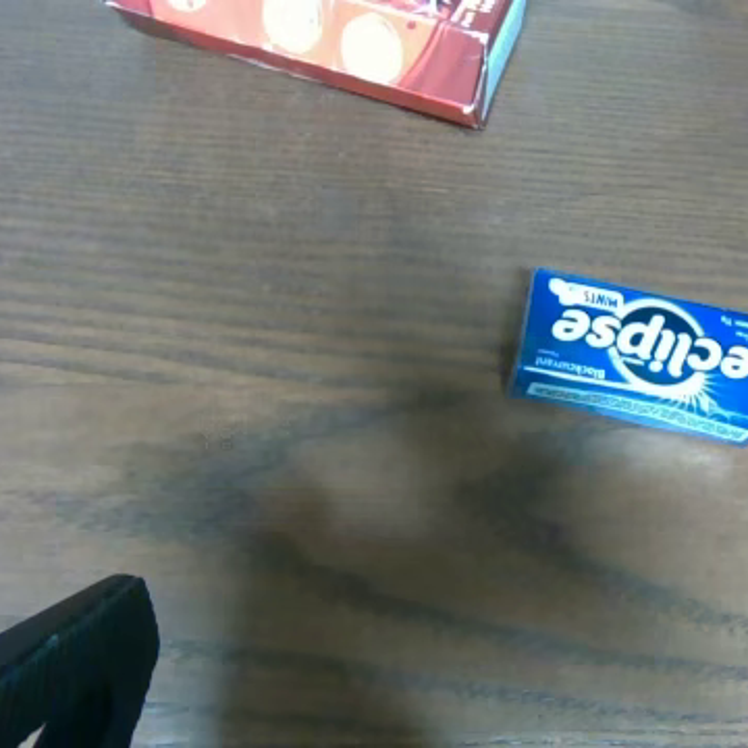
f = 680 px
1. Going by the photo, to move the red snack box located at (416, 52) to where the blue mint box located at (651, 360) is, would you go right or left?
right
2. Gripper should avoid the red snack box located at (416, 52). Up or down in the image?
down
